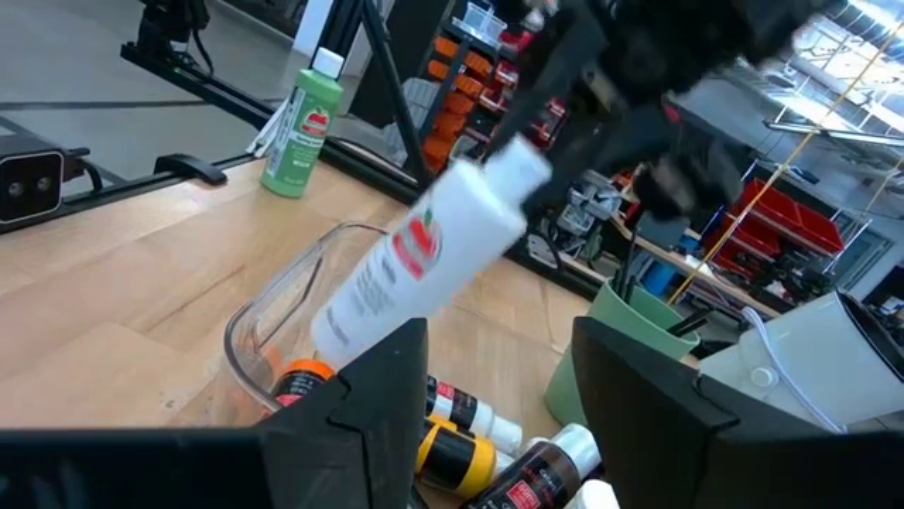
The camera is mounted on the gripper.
Q: After rotating this photo by 180 degrees, is the tall white bottle seen at (462, 225) to the left or right of the green cup?
A: Right
Q: If a tape measure were stretched from the green cup to the green bottle seen at (315, 98), which way would it unroll in the image, left or right?
A: Left
Q: Would the tall white bottle seen at (462, 225) need a longer hook than the green cup to pull it in to the camera?
A: No
Q: If this photo were printed on thin paper and held up to a light, would the tall white bottle seen at (462, 225) look to the right or left of the green bottle seen at (315, 98) when seen from the back?
A: Left
